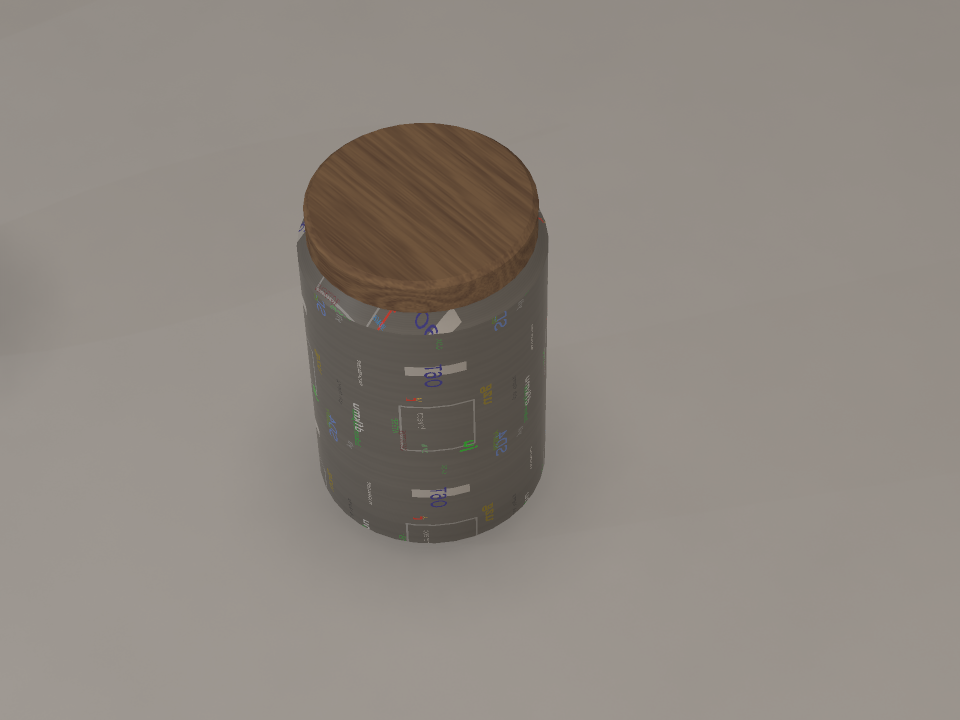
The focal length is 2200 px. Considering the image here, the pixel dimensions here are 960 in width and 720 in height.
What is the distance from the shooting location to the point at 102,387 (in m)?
0.864

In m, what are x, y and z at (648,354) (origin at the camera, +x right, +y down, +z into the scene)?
(0.067, -0.002, 0.872)

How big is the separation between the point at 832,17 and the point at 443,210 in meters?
0.344

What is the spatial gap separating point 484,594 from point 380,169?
163 millimetres

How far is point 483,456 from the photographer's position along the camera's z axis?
775mm

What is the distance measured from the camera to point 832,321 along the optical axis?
882 mm

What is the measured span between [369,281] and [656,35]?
0.334m

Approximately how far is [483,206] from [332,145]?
0.237 m

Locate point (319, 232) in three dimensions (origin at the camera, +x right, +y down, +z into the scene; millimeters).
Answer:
(-53, -42, 722)

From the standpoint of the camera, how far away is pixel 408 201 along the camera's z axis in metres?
0.731

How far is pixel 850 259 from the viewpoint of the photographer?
90.5cm

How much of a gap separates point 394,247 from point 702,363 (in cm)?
19.4

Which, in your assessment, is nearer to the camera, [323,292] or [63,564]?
[323,292]

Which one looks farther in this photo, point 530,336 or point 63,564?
point 63,564

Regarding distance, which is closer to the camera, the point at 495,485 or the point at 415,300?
the point at 415,300

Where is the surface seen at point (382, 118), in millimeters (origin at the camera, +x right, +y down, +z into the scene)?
(-43, -106, 964)

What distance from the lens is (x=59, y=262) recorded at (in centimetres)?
90.9

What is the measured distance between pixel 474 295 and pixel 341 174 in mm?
66

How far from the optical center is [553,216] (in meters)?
0.923

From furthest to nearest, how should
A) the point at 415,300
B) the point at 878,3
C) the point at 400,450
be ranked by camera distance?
the point at 878,3, the point at 400,450, the point at 415,300

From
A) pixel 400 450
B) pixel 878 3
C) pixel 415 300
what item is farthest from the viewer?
pixel 878 3

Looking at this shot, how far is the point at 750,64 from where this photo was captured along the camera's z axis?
3.231 feet

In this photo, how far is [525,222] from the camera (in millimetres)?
724
